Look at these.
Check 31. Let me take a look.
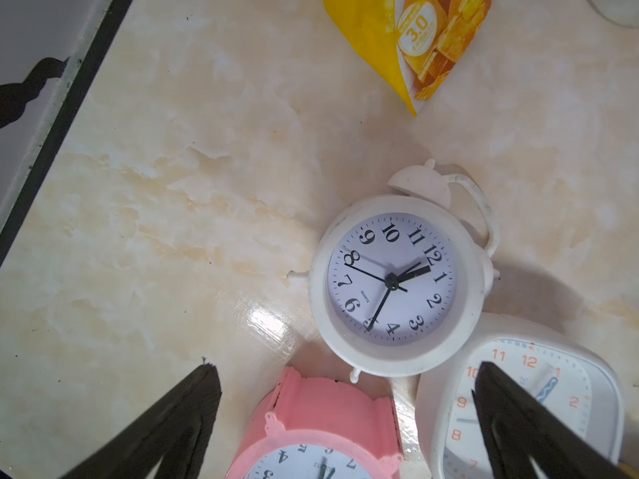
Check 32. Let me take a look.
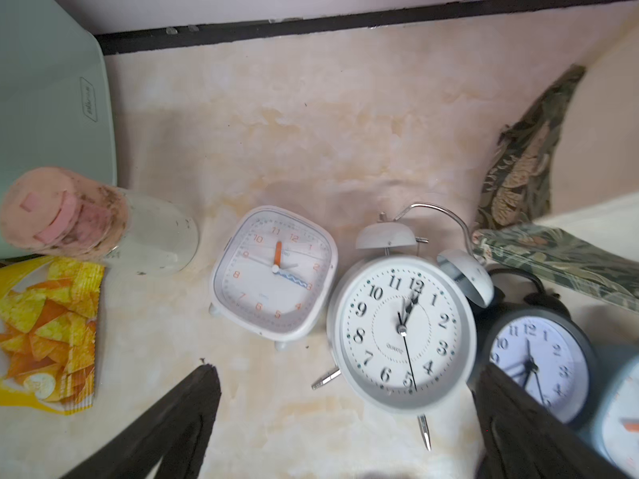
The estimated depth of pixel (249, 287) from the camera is 21.5 centimetres.
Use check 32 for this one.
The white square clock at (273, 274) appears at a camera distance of 21.8 centimetres.
